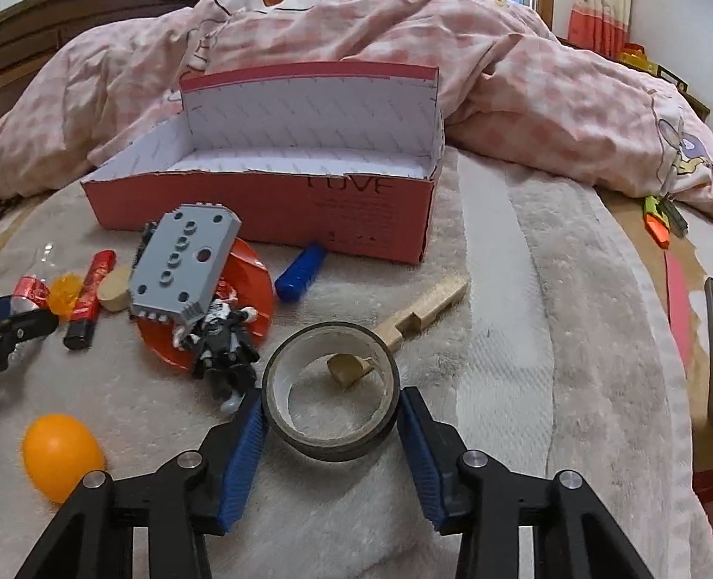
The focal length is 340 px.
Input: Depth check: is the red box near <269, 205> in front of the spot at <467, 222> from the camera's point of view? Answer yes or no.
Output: yes
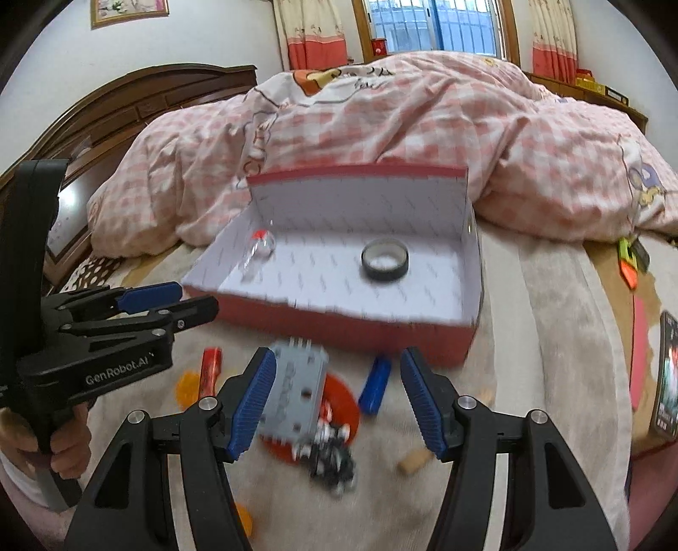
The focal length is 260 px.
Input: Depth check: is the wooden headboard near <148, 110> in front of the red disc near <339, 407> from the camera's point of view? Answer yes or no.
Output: no
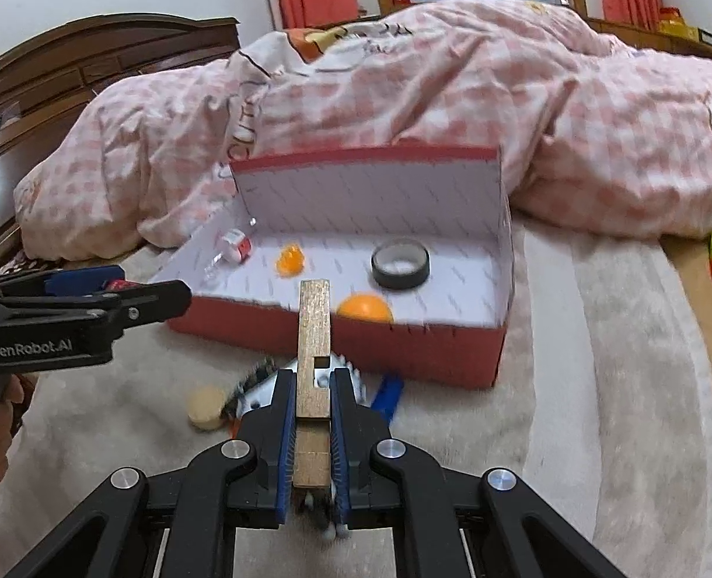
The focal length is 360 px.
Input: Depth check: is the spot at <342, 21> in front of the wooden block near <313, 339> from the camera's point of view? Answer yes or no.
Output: no
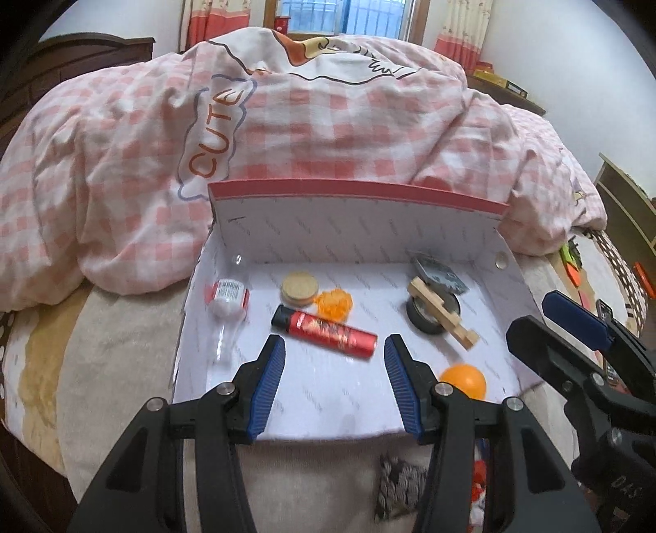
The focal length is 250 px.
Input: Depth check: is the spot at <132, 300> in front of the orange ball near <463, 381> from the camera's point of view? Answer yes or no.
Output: no
